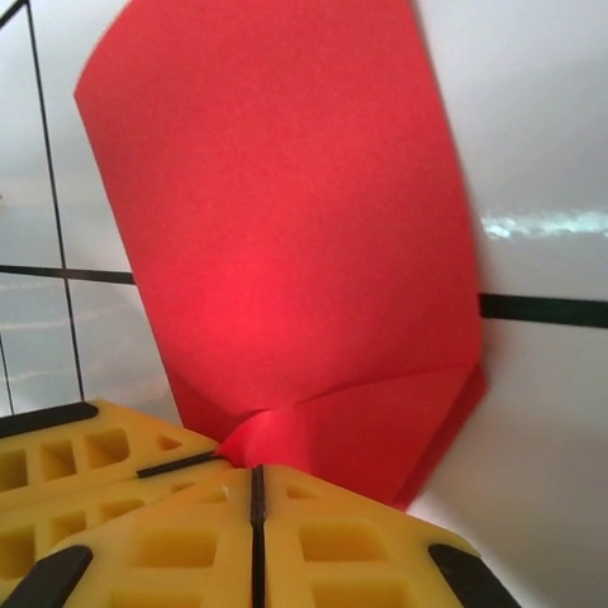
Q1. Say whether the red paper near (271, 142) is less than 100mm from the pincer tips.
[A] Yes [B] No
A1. A

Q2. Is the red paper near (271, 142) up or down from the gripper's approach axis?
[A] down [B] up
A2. B

